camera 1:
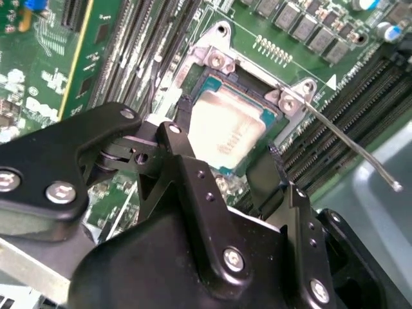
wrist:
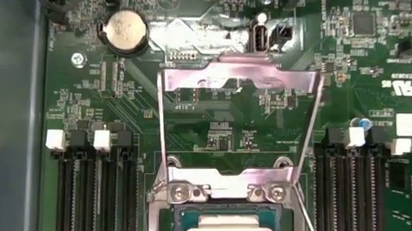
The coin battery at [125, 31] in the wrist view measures 24 mm across.
